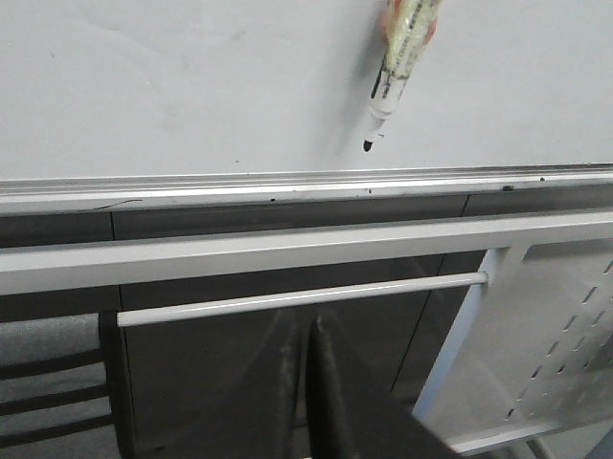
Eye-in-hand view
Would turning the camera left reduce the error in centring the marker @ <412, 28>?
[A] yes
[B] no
B
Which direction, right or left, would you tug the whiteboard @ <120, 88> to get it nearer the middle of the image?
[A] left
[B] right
B
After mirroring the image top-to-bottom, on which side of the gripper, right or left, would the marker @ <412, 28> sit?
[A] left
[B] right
B
